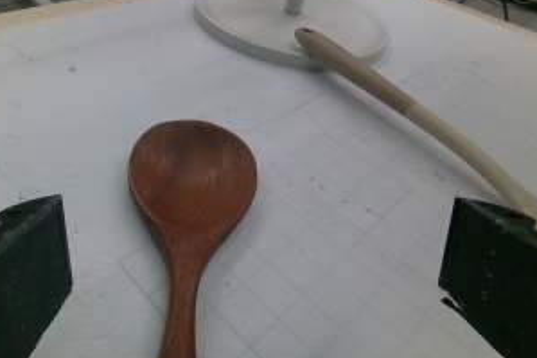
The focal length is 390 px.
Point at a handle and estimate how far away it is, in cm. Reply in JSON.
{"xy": [320, 45], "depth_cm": 33.1}
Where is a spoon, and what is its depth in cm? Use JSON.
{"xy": [193, 173], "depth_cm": 23.3}
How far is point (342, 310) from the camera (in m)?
0.187
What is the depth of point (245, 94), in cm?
31.1
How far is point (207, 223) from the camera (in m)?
0.199
